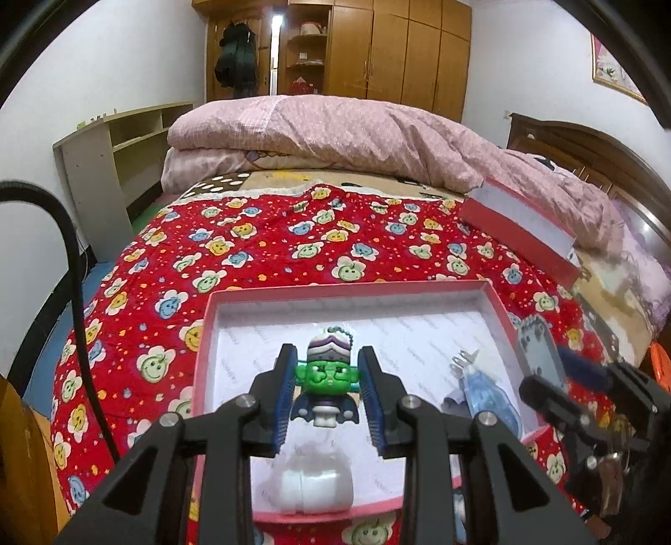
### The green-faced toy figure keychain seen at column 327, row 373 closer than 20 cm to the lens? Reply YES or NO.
YES

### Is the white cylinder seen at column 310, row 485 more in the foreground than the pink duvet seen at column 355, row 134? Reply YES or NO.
YES

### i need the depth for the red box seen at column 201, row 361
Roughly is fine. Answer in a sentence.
Along the camera's viewing axis, the red box seen at column 201, row 361 is 17 cm out.

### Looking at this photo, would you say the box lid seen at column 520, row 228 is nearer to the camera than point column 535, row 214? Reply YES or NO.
YES

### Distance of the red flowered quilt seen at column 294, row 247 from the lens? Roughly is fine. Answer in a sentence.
The estimated depth of the red flowered quilt seen at column 294, row 247 from the camera is 32 cm.

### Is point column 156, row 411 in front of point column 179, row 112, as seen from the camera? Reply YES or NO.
YES

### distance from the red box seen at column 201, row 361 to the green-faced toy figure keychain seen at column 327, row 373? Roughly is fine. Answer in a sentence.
The actual distance between the red box seen at column 201, row 361 and the green-faced toy figure keychain seen at column 327, row 373 is close to 11 cm.

